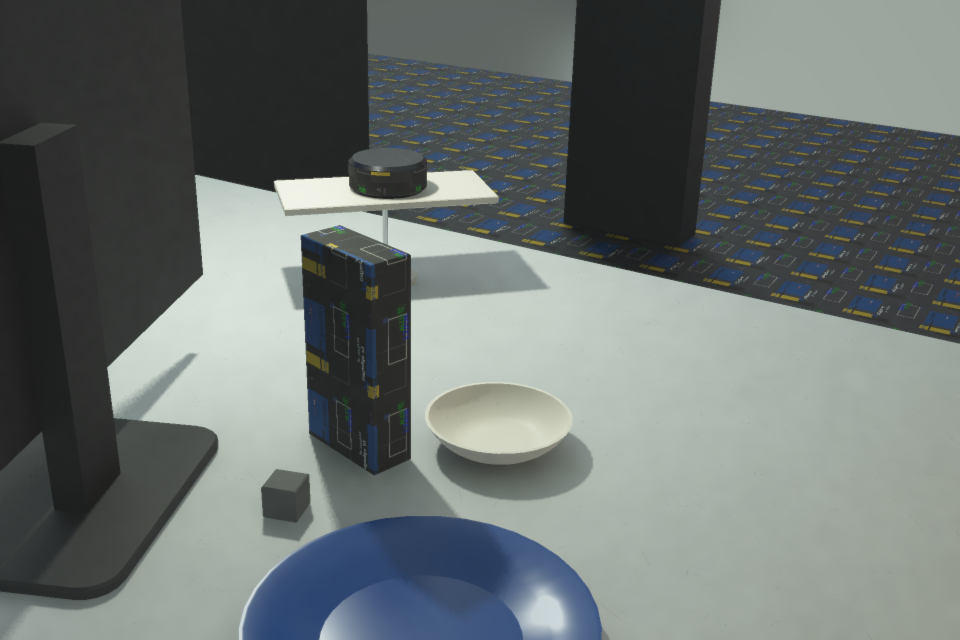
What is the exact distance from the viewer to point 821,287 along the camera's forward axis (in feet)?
9.54

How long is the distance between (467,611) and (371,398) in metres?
0.20

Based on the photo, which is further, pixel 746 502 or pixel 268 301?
pixel 268 301

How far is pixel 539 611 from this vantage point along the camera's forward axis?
69.3cm

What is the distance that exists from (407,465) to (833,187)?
127.40 inches

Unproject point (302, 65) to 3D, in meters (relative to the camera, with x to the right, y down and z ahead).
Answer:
(-0.501, -0.718, 3.057)

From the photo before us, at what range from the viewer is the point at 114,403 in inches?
37.41

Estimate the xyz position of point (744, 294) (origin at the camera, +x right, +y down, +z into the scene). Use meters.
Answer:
(0.696, -0.067, 2.849)

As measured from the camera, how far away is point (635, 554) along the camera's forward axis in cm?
76.7

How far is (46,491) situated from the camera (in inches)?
31.62

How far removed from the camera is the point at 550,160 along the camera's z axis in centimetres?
400.6

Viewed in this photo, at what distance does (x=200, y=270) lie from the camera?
40.47 inches

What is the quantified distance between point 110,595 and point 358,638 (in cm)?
17.2

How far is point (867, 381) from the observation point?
1028 millimetres

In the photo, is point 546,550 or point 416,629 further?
point 546,550

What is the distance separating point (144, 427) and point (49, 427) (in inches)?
5.62

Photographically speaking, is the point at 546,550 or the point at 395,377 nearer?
the point at 546,550
